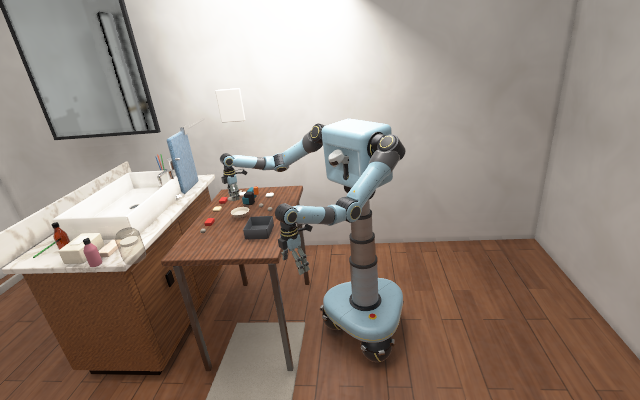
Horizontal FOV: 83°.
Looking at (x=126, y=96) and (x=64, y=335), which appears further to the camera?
(x=126, y=96)

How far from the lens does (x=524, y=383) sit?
1895 millimetres

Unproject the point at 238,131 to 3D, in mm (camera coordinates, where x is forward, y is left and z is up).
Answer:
(2943, 667, 561)

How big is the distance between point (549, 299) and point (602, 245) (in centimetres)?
48.5

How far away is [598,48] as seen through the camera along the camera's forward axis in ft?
7.146

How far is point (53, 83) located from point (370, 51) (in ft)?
7.480

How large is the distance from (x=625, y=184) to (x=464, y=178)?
107.4 cm

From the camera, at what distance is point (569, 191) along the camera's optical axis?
2.553 metres

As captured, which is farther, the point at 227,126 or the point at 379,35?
the point at 227,126

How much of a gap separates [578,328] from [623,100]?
1.353 meters

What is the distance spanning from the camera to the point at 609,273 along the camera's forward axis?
2.172 metres

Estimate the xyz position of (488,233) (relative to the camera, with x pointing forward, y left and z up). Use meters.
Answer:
(3.130, -1.467, -0.292)

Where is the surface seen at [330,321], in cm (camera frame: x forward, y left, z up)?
(227.5, -6.6, -76.9)

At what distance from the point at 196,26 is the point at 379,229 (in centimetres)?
217.9

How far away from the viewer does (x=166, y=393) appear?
2040 mm

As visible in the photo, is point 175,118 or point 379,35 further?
point 175,118

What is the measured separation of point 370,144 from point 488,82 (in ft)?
5.029

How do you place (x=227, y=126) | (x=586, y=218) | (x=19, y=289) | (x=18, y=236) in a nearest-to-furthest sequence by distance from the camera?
(x=18, y=236)
(x=586, y=218)
(x=227, y=126)
(x=19, y=289)

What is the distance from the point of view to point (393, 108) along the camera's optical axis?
2755 mm

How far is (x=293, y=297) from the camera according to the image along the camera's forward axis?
269.4 cm

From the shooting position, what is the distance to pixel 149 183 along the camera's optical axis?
8.486 feet

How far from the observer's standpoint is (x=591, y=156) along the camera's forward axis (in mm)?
2291

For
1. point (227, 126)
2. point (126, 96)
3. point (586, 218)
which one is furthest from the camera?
point (227, 126)
